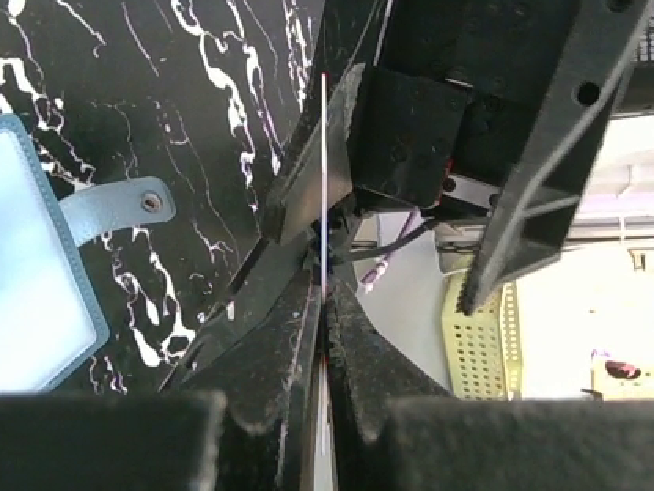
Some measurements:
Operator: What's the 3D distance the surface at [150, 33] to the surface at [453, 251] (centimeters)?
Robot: 66 cm
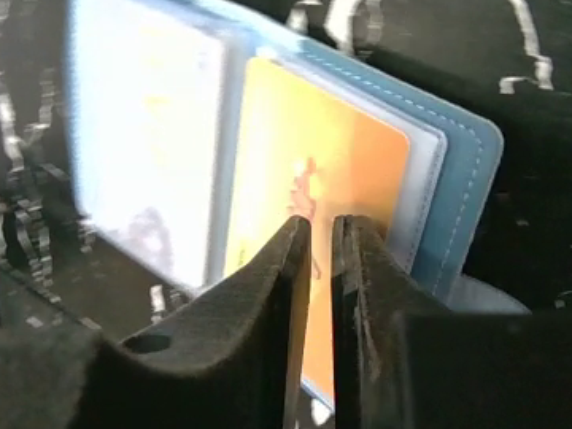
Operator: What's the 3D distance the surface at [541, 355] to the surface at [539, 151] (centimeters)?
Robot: 11 cm
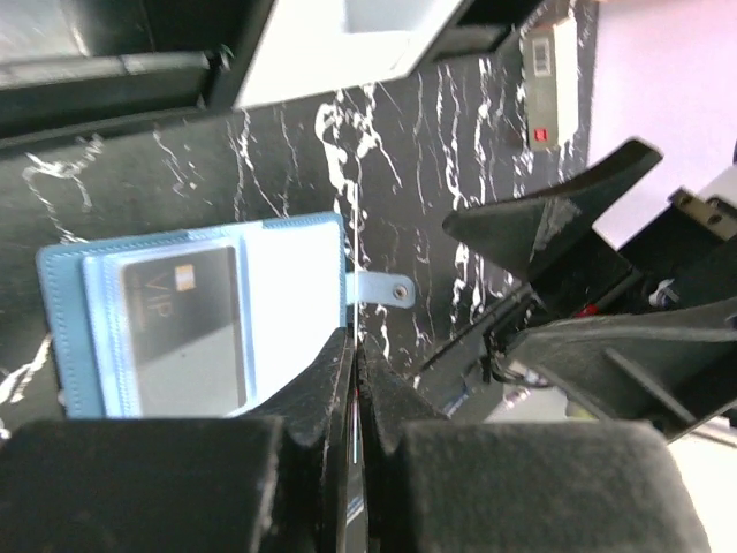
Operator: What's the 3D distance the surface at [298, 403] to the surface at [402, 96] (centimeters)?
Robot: 27 cm
